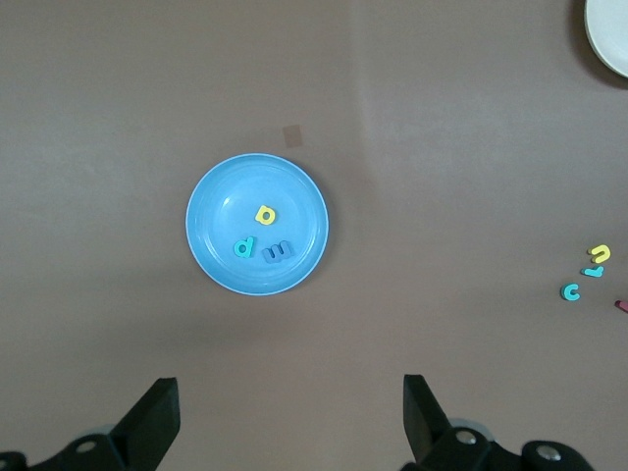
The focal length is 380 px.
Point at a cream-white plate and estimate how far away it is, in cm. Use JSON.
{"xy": [612, 34], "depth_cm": 50.7}
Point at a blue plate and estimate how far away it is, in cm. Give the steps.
Pixel: (219, 206)
Endpoints: (185, 224), (329, 224)
Apparent span = 329 − 185 = 144 px
True span ≈ 19.9 cm
Depth = focal length × true span / apparent span = 380 × 19.9 / 144 = 52.5 cm
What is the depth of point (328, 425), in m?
0.587
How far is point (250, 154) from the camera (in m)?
0.514
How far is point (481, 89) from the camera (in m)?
0.524
